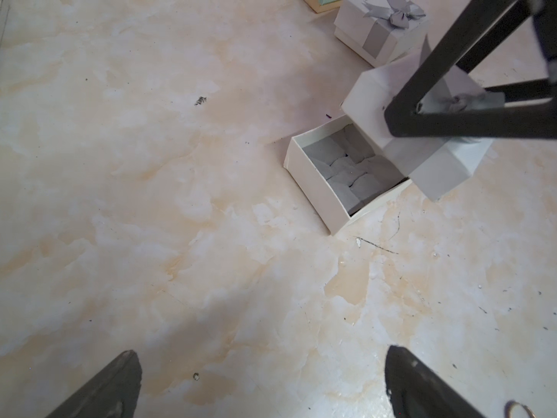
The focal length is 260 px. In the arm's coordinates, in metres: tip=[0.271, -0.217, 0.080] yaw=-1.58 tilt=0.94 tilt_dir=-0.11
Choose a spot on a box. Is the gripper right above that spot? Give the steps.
Box: at (310, 197)
Going straight down, the gripper lands at: (244, 362)
Error right in the picture ≈ 0.050 m
Error up in the picture ≈ 0.109 m
Picture right, in the arm's axes = (cos(yaw), sin(yaw)) = (cos(-1.58), sin(-1.58)) = (-0.009, -1.000)
Picture up, in the arm's axes = (-sin(yaw), cos(yaw)) = (1.000, -0.009)
Move = error right * picture right + error up * picture up = 0.050 * (-0.009, -1.000) + 0.109 * (1.000, -0.009) = (0.109, -0.051) m
Goal = tip + move = (0.271, -0.217) + (0.109, -0.051) = (0.380, -0.268) m
Length of the move = sqrt(0.109^2 + (-0.051)^2) = 0.120 m
Lined up (within 0.02 m)? 0.120 >= 0.02, so no
